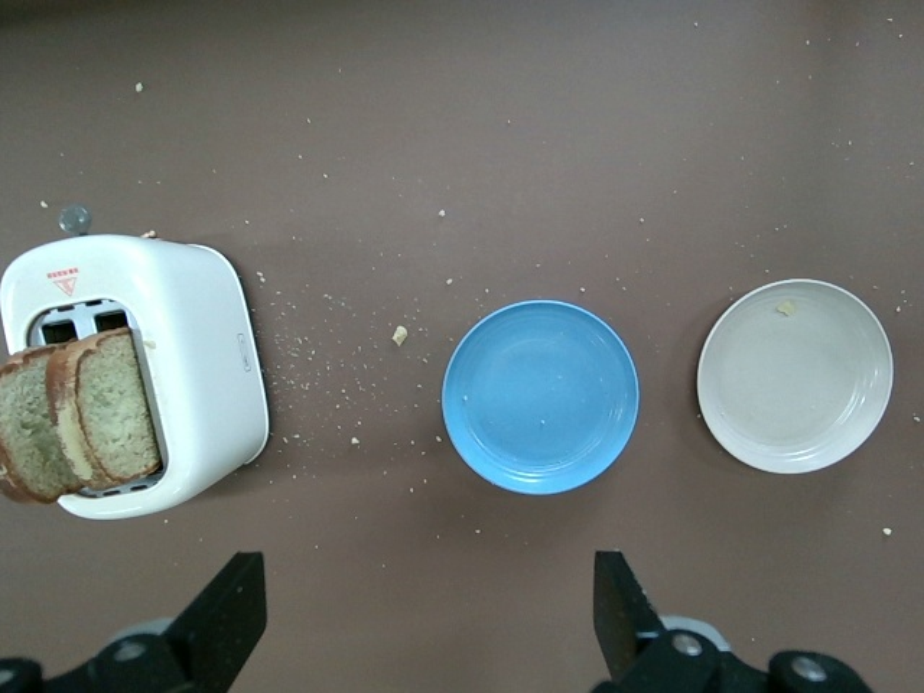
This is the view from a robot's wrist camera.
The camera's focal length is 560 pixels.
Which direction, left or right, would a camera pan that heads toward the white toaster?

left

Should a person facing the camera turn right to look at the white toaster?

yes

